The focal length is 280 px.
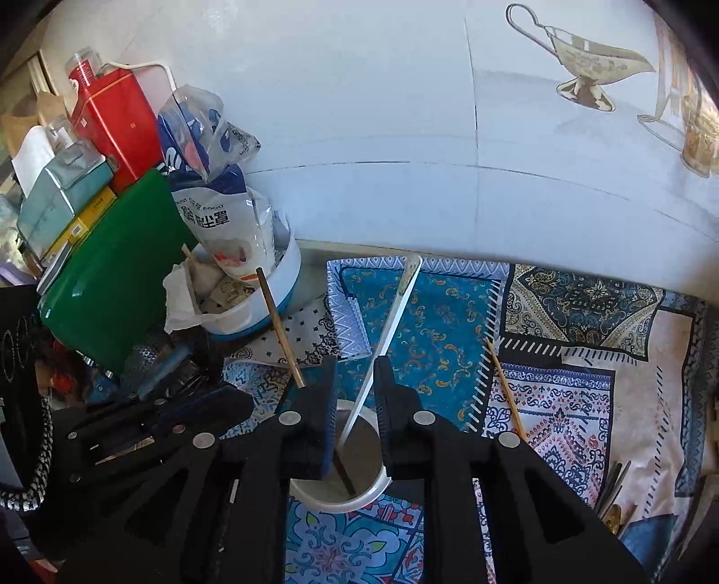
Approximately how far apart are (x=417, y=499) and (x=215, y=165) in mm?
354

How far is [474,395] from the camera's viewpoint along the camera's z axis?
26.3 cm

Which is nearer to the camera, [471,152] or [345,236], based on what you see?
[471,152]

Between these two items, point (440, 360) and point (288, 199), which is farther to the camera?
point (288, 199)

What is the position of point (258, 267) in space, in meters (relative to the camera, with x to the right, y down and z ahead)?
(-0.094, -0.029, 0.268)

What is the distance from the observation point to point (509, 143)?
0.184 metres

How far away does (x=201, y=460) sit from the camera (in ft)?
0.195

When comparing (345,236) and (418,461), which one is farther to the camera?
(345,236)

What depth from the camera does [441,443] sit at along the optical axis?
66 mm

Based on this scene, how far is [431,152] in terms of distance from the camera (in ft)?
0.744

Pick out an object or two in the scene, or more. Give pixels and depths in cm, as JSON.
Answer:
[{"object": "cup", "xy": [360, 499], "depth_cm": 15.7}]

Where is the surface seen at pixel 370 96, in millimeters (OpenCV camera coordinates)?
(17, -179, 200)

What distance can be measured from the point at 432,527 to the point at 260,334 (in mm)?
330

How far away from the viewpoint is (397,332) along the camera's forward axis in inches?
13.18

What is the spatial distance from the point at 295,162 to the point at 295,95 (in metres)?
0.089

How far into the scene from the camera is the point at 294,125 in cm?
25.1

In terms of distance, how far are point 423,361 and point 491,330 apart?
0.092 metres

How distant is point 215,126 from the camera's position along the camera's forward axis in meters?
0.195
